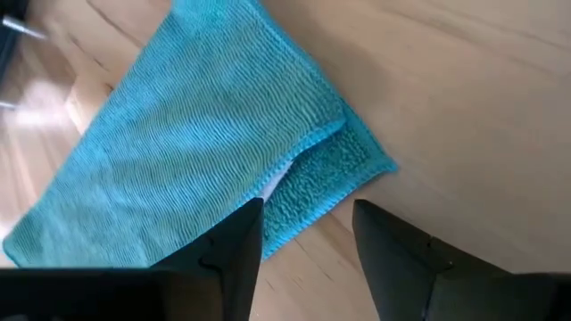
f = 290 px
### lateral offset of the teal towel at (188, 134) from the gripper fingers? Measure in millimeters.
Relative to the jaws, the side-to-side position of the teal towel at (188, 134) is 64 mm left.

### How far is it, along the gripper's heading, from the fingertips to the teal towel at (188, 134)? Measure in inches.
To be level with the teal towel at (188, 134), the gripper must still advance 2.2 in.

